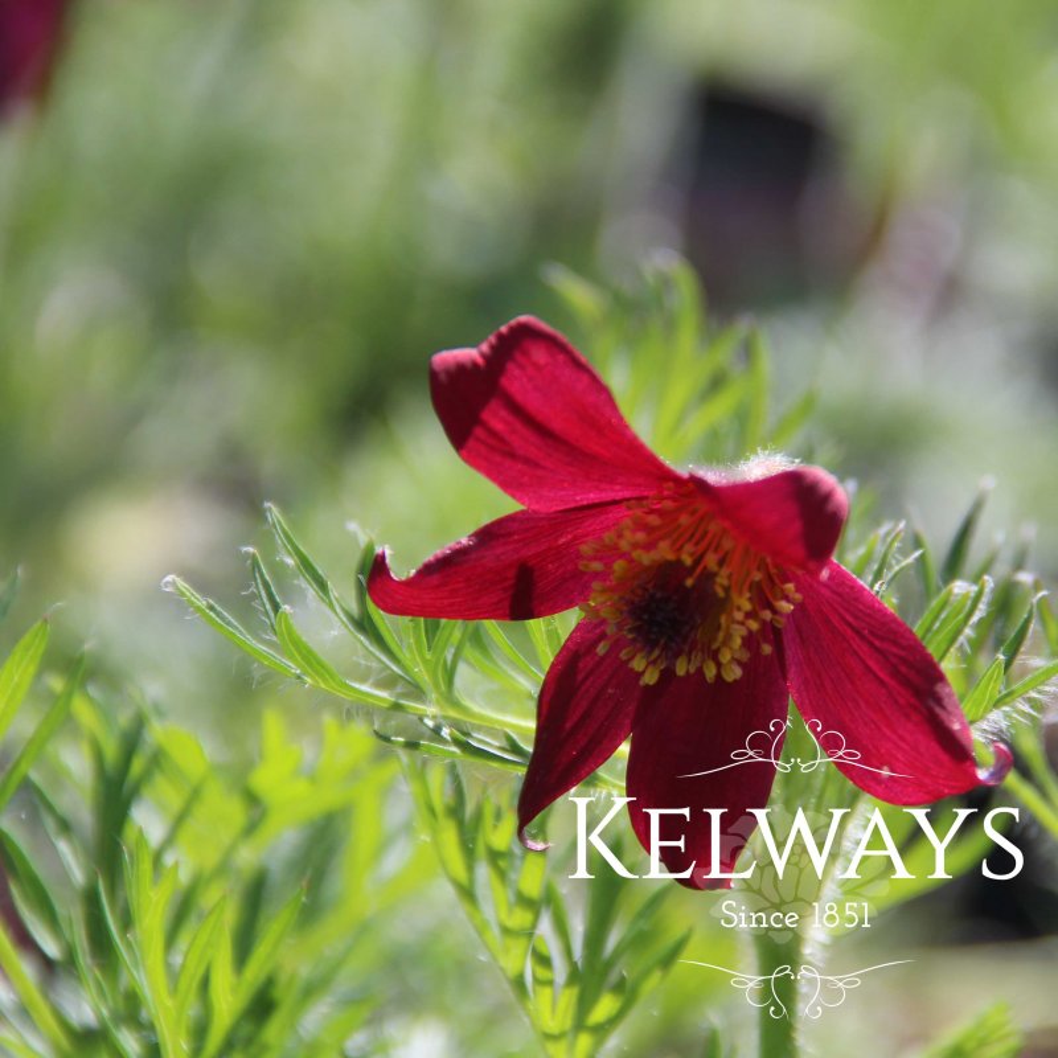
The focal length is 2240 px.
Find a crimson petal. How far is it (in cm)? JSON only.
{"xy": [500, 569], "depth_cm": 21.6}
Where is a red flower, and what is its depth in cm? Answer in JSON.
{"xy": [675, 609], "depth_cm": 22.2}
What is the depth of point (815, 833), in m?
0.221
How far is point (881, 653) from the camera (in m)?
0.209
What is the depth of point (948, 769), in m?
0.207
